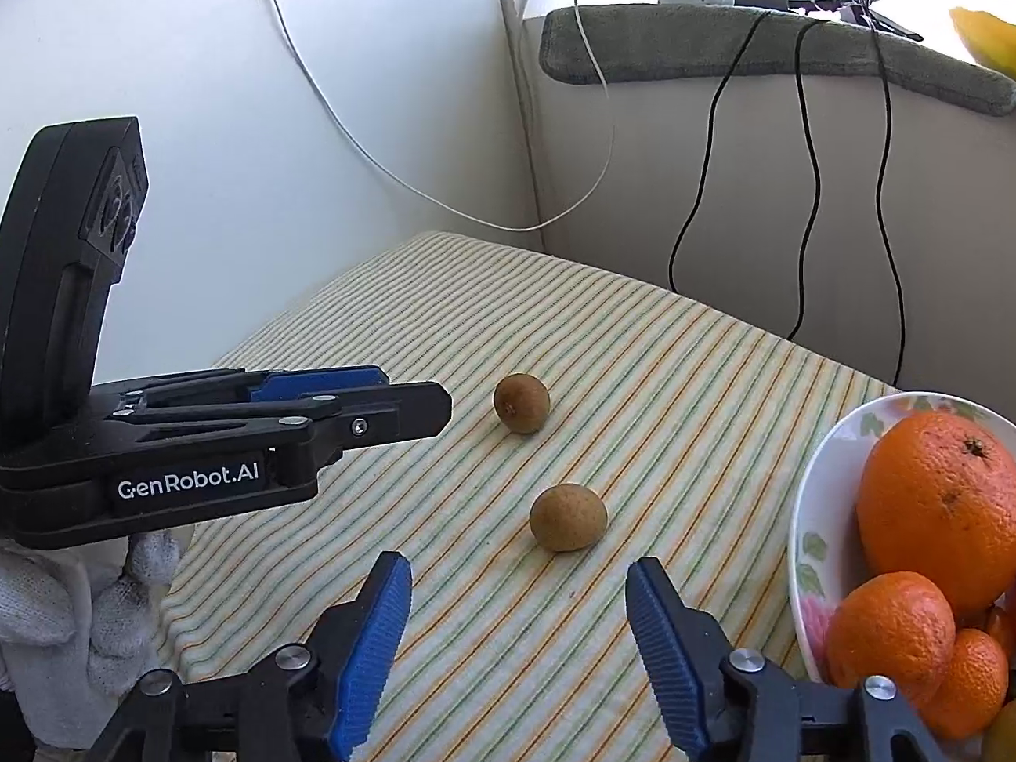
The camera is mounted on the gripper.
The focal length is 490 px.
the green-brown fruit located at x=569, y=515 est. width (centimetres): 2.8
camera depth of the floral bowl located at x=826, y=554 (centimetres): 13.2
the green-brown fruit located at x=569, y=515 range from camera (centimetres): 16.8
